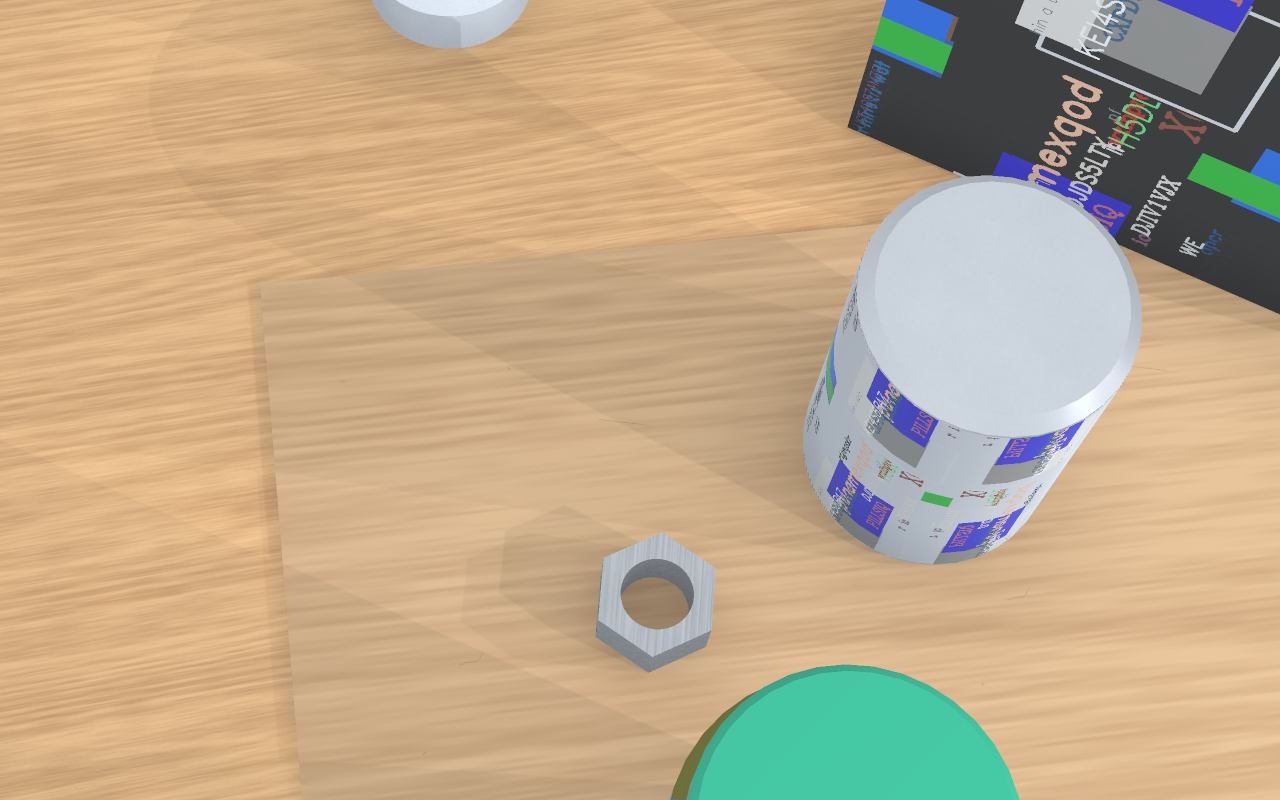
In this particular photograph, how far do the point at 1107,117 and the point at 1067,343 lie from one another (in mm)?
109

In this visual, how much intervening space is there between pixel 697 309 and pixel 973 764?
23.2 centimetres

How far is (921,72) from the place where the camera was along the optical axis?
2.109ft

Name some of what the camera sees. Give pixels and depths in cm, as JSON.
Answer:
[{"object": "can", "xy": [968, 366], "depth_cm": 53.7}]

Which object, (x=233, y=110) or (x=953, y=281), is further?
(x=233, y=110)

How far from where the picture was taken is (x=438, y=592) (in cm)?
61.9

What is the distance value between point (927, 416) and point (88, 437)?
0.254 m

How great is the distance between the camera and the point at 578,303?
658mm

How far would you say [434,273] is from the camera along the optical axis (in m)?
0.659

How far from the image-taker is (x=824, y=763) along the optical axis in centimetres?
45.9

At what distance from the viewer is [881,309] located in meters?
0.541

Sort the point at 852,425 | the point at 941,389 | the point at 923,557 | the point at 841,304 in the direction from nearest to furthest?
the point at 941,389
the point at 852,425
the point at 923,557
the point at 841,304

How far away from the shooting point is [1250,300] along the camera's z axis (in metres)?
0.672

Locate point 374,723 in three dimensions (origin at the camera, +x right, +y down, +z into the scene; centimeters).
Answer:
(-7.5, 9.1, 60.3)

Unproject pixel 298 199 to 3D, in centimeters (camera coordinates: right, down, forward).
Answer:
(-10.7, -6.3, 66.8)

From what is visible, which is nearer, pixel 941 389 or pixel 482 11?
pixel 941 389

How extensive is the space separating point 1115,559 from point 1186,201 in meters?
0.109

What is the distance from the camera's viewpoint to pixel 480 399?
2.111 ft
